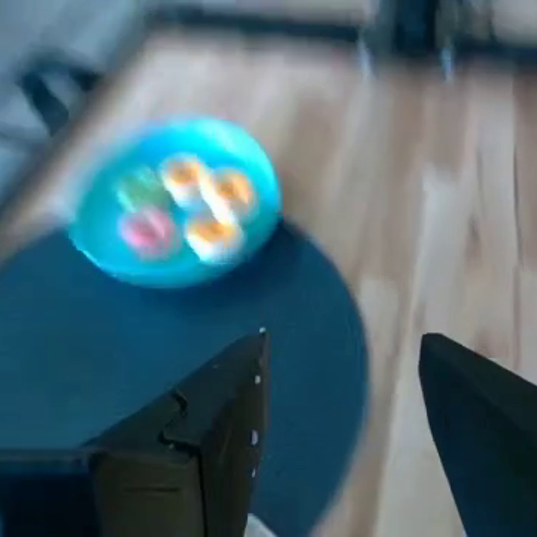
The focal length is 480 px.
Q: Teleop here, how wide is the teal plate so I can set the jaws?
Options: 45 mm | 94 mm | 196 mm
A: 196 mm
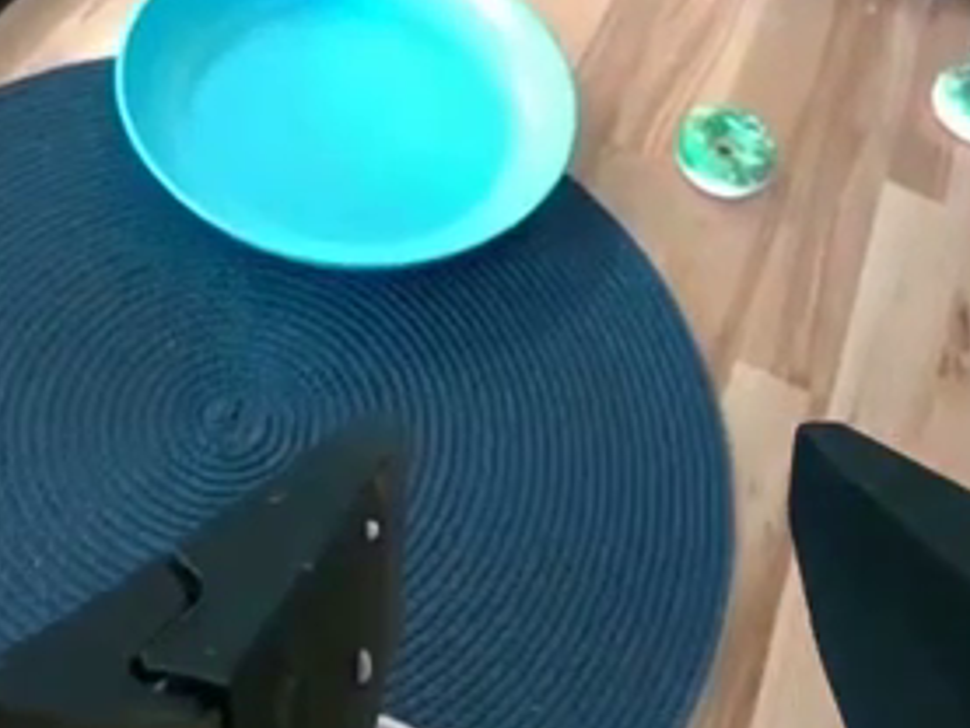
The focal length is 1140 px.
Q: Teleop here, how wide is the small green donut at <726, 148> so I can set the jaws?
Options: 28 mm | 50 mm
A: 50 mm
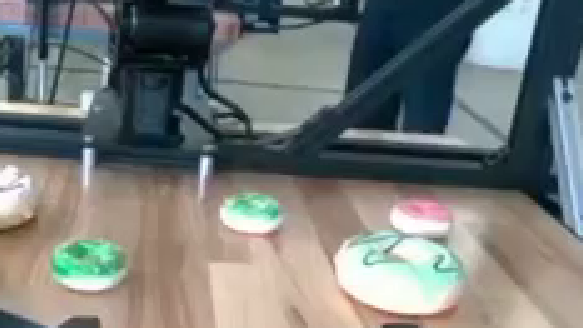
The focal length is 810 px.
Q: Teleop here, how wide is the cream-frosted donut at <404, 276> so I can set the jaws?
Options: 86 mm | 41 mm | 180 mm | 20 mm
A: 86 mm
